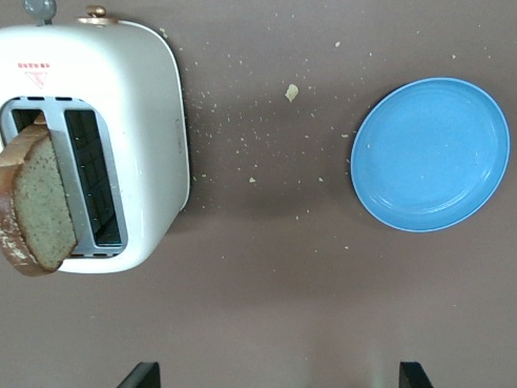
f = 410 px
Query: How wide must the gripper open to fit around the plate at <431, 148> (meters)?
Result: 0.198 meters
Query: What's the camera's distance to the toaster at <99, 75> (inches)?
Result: 12.5 inches
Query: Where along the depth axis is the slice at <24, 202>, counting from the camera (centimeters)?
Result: 30.0 centimeters
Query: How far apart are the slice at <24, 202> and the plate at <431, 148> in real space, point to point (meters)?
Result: 0.432 meters
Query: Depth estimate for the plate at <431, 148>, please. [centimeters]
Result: 51.4 centimeters
